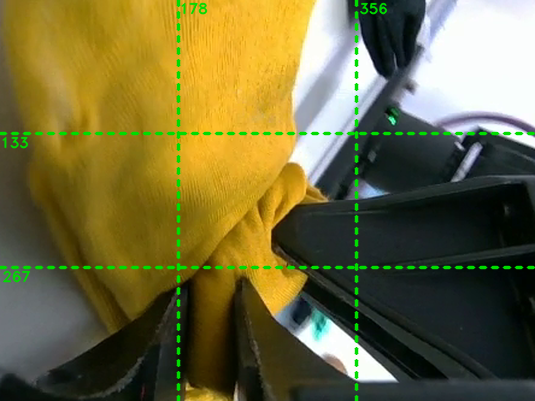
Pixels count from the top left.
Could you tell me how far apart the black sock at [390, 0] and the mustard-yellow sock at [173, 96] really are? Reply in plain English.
Just about 4.2 inches.
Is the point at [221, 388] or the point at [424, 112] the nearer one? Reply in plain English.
That would be the point at [221, 388].
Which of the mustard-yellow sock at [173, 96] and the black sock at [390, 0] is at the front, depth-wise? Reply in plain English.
It looks like the mustard-yellow sock is nearer.
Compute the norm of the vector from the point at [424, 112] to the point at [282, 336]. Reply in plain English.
It's about 26.1 inches.
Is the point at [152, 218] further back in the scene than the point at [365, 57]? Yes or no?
no
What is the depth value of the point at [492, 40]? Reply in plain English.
23.1 inches or so.
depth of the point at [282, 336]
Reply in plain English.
Roughly 3.8 inches.
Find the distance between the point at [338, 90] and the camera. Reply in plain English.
It's roughly 9.3 inches from the lens.
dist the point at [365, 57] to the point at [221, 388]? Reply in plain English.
Roughly 7.7 inches in a straight line.
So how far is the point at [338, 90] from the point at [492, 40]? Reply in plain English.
About 17.3 inches, straight-line.
